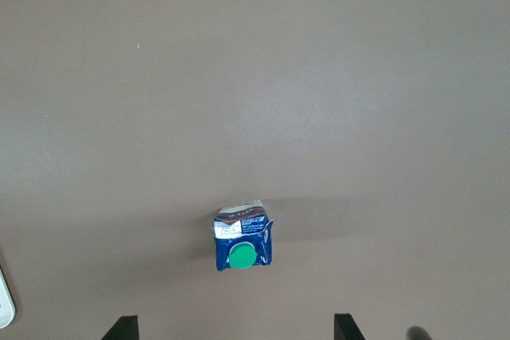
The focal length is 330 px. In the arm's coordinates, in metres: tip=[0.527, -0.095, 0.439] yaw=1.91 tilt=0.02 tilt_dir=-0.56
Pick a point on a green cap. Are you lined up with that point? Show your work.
Green cap: pixel (242, 253)
Going straight down, the gripper lands at: (251, 222)
Offset right in the picture ≈ -0.012 m
Offset up in the picture ≈ -0.036 m
Picture right, in the arm's axes = (cos(yaw), sin(yaw)) = (cos(1.91), sin(1.91)) = (-0.333, 0.943)
Picture up, in the arm's axes = (-sin(yaw), cos(yaw)) = (-0.943, -0.333)
Move = offset right × picture right + offset up × picture up = -0.012 × (-0.333, 0.943) + (-0.036) × (-0.943, -0.333) = (0.038, 0.001) m
New position = tip + move = (0.527, -0.095) + (0.038, 0.001) = (0.565, -0.094) m
Length of the move = √(0.038² + 0.001²) = 0.038 m
Lined up (within 0.02 m)? 0.038 ≥ 0.02, so no
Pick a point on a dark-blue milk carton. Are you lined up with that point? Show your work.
Dark-blue milk carton: pixel (242, 227)
Going straight down, the gripper lands at: (251, 222)
Offset right in the picture ≈ -0.011 m
Offset up in the picture ≈ -0.005 m
Picture right, in the arm's axes = (cos(yaw), sin(yaw)) = (cos(1.91), sin(1.91)) = (-0.333, 0.943)
Picture up, in the arm's axes = (-sin(yaw), cos(yaw)) = (-0.943, -0.333)
Move = offset right × picture right + offset up × picture up = -0.011 × (-0.333, 0.943) + (-0.005) × (-0.943, -0.333) = (0.008, -0.009) m
New position = tip + move = (0.527, -0.095) + (0.008, -0.009) = (0.535, -0.104) m
Length of the move = √(0.008² + (-0.009)²) = 0.012 m
Lined up (within 0.02 m)? 0.012 < 0.02, so yes
